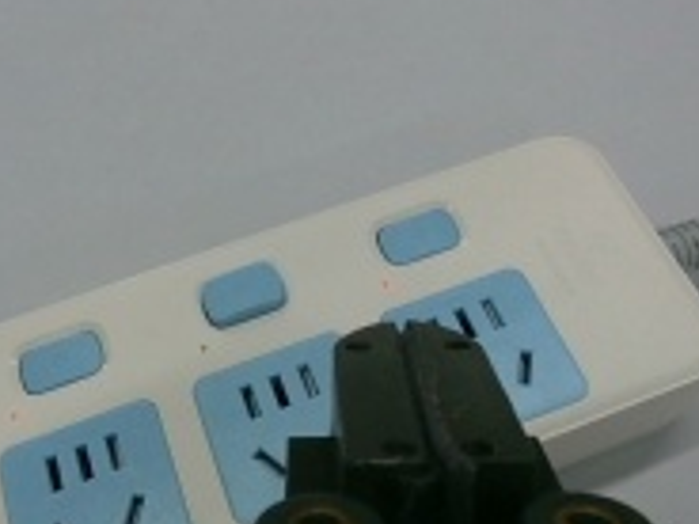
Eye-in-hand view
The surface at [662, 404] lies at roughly 17.2 cm from the camera.
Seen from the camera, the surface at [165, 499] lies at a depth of 15.8 cm.
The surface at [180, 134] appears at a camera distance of 25.2 cm.
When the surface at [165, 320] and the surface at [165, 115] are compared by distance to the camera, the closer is the surface at [165, 320].
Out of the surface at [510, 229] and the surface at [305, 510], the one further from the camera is the surface at [510, 229].
